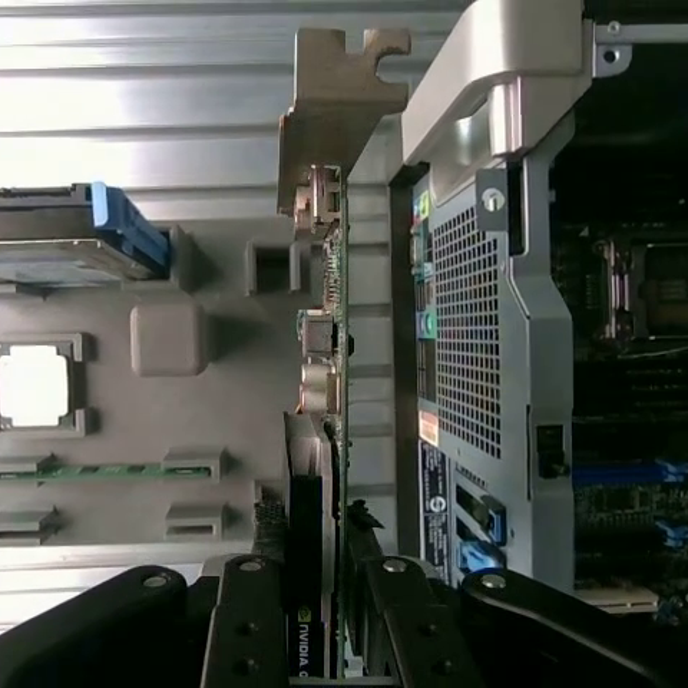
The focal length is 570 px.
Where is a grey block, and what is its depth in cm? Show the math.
Position in the image: (168, 328)
Edge pixels: (169, 301), (169, 376)
Apparent size = 376 - 301 = 75 px
Physical size ≈ 3.0 cm
Depth = focal length · physical size / apparent size = 570 · 3.0 / 75 = 22.8 cm
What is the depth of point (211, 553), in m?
0.376
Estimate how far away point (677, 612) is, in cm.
36.3
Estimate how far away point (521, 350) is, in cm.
21.4
